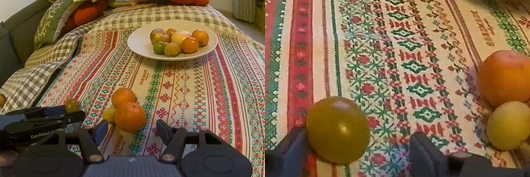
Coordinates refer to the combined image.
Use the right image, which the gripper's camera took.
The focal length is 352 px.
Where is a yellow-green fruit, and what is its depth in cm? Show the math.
Position in the image: (338, 129)
Edge pixels: (331, 97), (345, 166)
Size in the image = sqrt((345 - 331)**2 + (166 - 97)**2) = 70 px
Real size ~ 3.0 cm
Distance = focal length * real size / size in the image = 352 * 3.0 / 70 = 15.1 cm
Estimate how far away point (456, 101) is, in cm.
18.7
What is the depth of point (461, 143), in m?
0.17
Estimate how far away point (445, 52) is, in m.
0.21
